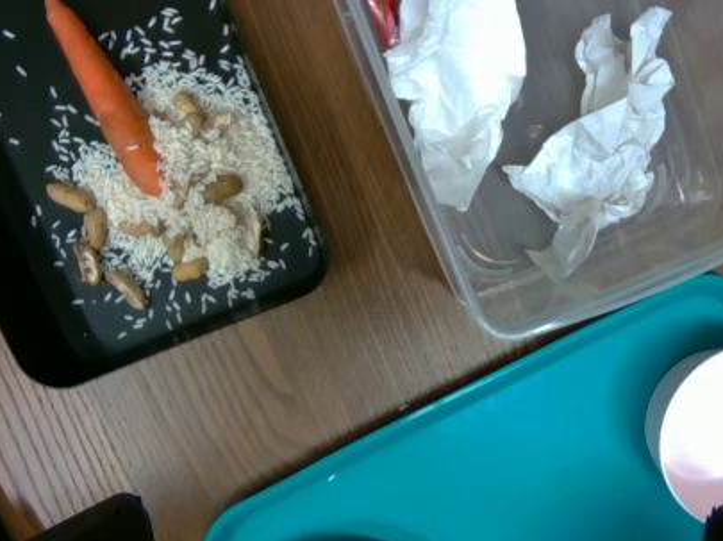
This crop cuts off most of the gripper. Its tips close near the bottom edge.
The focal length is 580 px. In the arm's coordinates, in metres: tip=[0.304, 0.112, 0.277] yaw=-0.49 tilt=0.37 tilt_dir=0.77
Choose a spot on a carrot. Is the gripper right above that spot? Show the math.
Carrot: at (124, 118)
Where the gripper would land: (376, 328)
Gap right in the picture ≈ -0.142 m
Gap up in the picture ≈ 0.120 m
Picture right, in the arm's axes = (cos(yaw), sin(yaw)) = (cos(-0.49), sin(-0.49)) = (0.882, -0.471)
Picture up, in the arm's axes = (-sin(yaw), cos(yaw)) = (0.471, 0.882)
Move = gap right · picture right + gap up · picture up = -0.142 · (0.882, -0.471) + 0.120 · (0.471, 0.882) = (-0.069, 0.173) m
Target = tip + move = (0.304, 0.112) + (-0.069, 0.173) = (0.235, 0.285) m
Distance to move = √((-0.069)² + 0.173²) = 0.186 m
Lined up (within 0.02 m)? 0.186 ≥ 0.02, so no
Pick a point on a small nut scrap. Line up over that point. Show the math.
Small nut scrap: at (118, 279)
Where the gripper would land: (376, 328)
Gap right in the picture ≈ -0.156 m
Gap up in the picture ≈ 0.030 m
Picture right, in the arm's axes = (cos(yaw), sin(yaw)) = (cos(-0.49), sin(-0.49)) = (0.882, -0.471)
Picture up, in the arm's axes = (-sin(yaw), cos(yaw)) = (0.471, 0.882)
Move = gap right · picture right + gap up · picture up = -0.156 · (0.882, -0.471) + 0.030 · (0.471, 0.882) = (-0.123, 0.100) m
Target = tip + move = (0.304, 0.112) + (-0.123, 0.100) = (0.181, 0.212) m
Distance to move = √((-0.123)² + 0.100²) = 0.159 m
Lined up already (within 0.02 m)? 0.159 ≥ 0.02, so no
